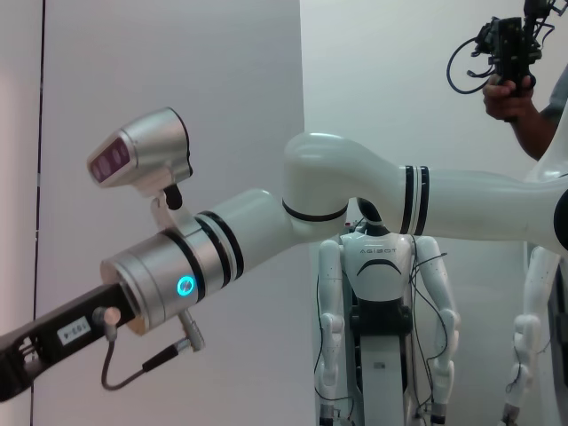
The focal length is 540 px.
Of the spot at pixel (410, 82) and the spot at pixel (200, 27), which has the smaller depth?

the spot at pixel (200, 27)

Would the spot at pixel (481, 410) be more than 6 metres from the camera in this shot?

no

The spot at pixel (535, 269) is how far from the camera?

approx. 2.34 metres

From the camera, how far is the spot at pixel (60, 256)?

approx. 0.81 metres

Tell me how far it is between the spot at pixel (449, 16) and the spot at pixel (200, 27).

approx. 2.35 metres

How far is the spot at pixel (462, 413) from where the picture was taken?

approx. 2.73 metres

